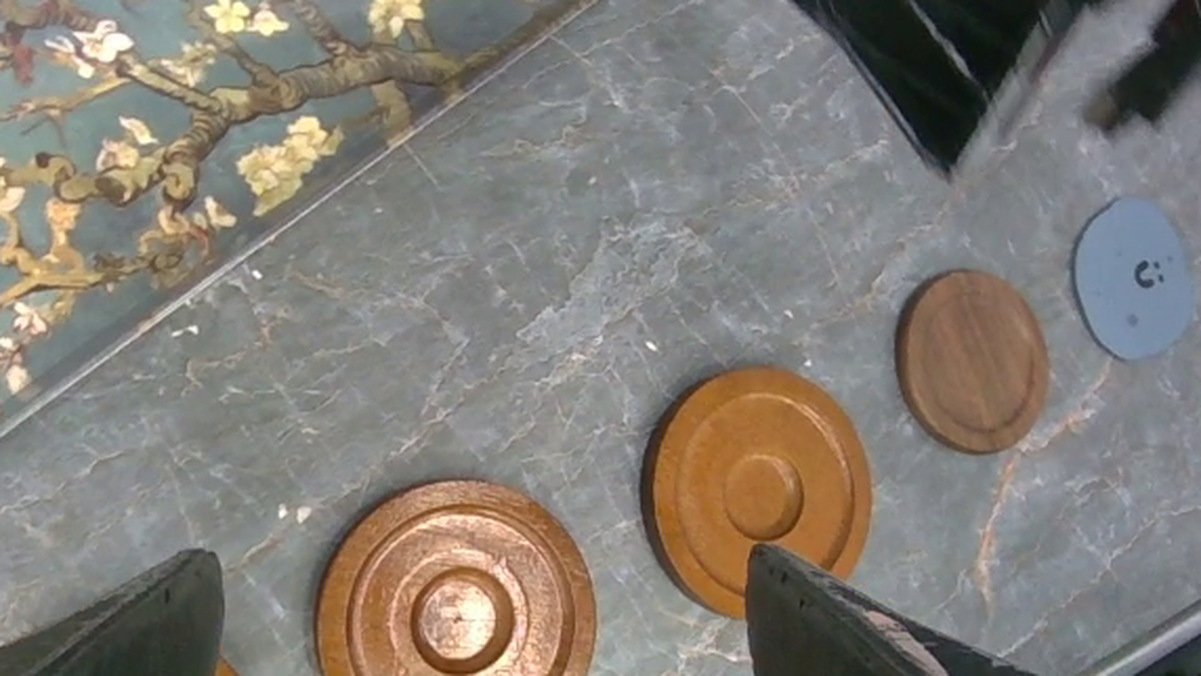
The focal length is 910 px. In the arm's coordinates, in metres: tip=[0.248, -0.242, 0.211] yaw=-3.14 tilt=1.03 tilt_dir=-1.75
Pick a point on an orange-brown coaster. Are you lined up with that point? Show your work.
Orange-brown coaster: at (454, 607)
Going straight down, the gripper lands at: (330, 564)
Error right in the image ≈ 0.047 m
Error up in the image ≈ -0.016 m
Image right, in the arm's axes = (cos(yaw), sin(yaw)) = (cos(-3.14), sin(-3.14)) = (-1.000, -0.002)
Image up, in the arm's axes = (-sin(yaw), cos(yaw)) = (0.002, -1.000)
Move = error right × image right + error up × image up = 0.047 × (-1.000, -0.002) + (-0.016) × (0.002, -1.000) = (-0.047, 0.016) m
Goal = tip + move = (0.248, -0.242) + (-0.047, 0.016) = (0.201, -0.226) m
Length of the move = √((-0.047)² + 0.016²) = 0.050 m
Lined up (within 0.02 m)? 0.050 ≥ 0.02, so no
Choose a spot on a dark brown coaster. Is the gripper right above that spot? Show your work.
Dark brown coaster: at (975, 370)
Going straight down, the gripper lands at: (330, 564)
Error right in the image ≈ 0.306 m
Error up in the image ≈ 0.092 m
Image right, in the arm's axes = (cos(yaw), sin(yaw)) = (cos(-3.14), sin(-3.14)) = (-1.000, -0.002)
Image up, in the arm's axes = (-sin(yaw), cos(yaw)) = (0.002, -1.000)
Move = error right × image right + error up × image up = 0.306 × (-1.000, -0.002) + 0.092 × (0.002, -1.000) = (-0.306, -0.093) m
Goal = tip + move = (0.248, -0.242) + (-0.306, -0.093) = (-0.058, -0.335) m
Length of the move = √((-0.306)² + (-0.093)²) = 0.320 m
Lined up (within 0.02 m)? 0.320 ≥ 0.02, so no
